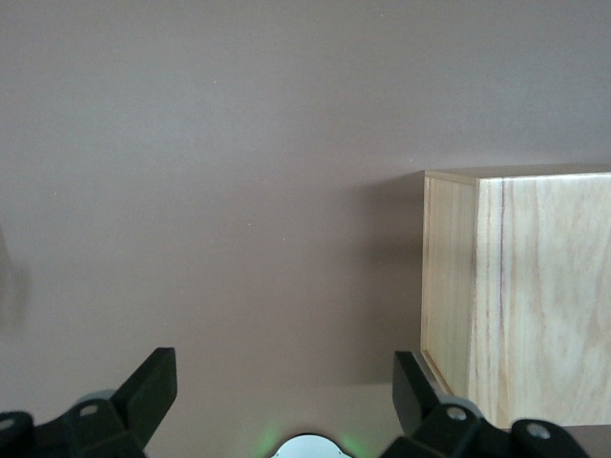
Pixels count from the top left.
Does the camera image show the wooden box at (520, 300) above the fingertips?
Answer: Yes.
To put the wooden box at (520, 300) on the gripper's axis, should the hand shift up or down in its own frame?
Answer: Move the gripper down.
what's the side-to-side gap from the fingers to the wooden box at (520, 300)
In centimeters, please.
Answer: My estimate is 27.6 cm to the right.
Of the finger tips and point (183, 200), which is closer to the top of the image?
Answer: Point (183, 200) is nearer the top of the image than the finger tips.
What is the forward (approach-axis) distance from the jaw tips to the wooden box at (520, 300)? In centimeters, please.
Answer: Roughly 29.4 cm ahead of the tips.
